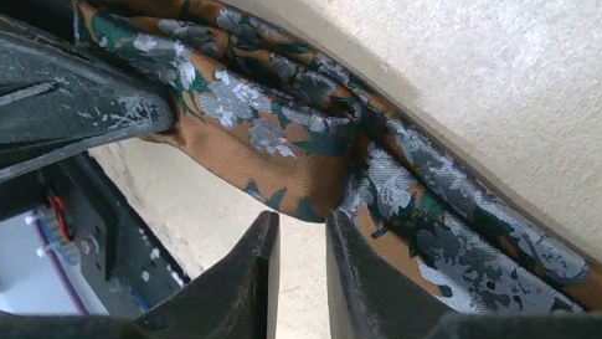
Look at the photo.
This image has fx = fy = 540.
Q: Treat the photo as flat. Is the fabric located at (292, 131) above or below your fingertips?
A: Above.
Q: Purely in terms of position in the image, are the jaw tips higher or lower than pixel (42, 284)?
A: Higher.
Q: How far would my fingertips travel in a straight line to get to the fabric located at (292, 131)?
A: 2.5 centimeters.
